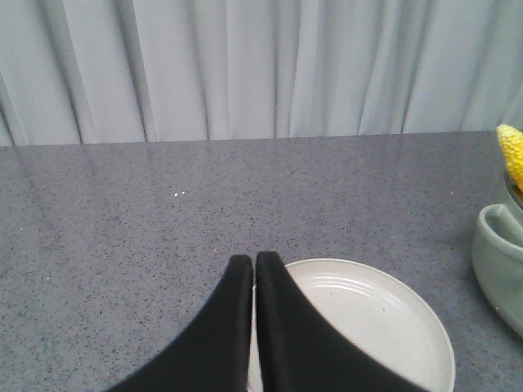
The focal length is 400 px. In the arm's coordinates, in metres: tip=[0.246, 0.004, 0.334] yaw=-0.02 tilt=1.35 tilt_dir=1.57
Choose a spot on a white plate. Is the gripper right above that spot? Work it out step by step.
White plate: at (398, 330)
Going straight down, the gripper lands: below the picture
Offset right in the picture ≈ 0.136 m
Offset up in the picture ≈ 0.161 m
Picture right, in the arm's axes = (cos(yaw), sin(yaw)) = (cos(-0.02), sin(-0.02)) = (1.000, -0.020)
Picture up, in the arm's axes = (-sin(yaw), cos(yaw)) = (0.020, 1.000)
Move = offset right · picture right + offset up · picture up = 0.136 · (1.000, -0.020) + 0.161 · (0.020, 1.000) = (0.139, 0.158) m
Goal = tip + move = (0.246, 0.004) + (0.139, 0.158) = (0.385, 0.162) m
Length of the move = √(0.139² + 0.158²) = 0.210 m
Lined up (within 0.02 m)? 0.210 ≥ 0.02, so no
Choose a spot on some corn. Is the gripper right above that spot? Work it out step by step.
Corn: at (509, 136)
Going straight down, the gripper lands: below the picture
Offset right in the picture ≈ 0.230 m
Offset up in the picture ≈ 0.238 m
Picture right, in the arm's axes = (cos(yaw), sin(yaw)) = (cos(-0.02), sin(-0.02)) = (1.000, -0.020)
Picture up, in the arm's axes = (-sin(yaw), cos(yaw)) = (0.020, 1.000)
Move = offset right · picture right + offset up · picture up = 0.230 · (1.000, -0.020) + 0.238 · (0.020, 1.000) = (0.235, 0.233) m
Goal = tip + move = (0.246, 0.004) + (0.235, 0.233) = (0.481, 0.237) m
Length of the move = √(0.235² + 0.233²) = 0.331 m
Lined up (within 0.02 m)? 0.331 ≥ 0.02, so no
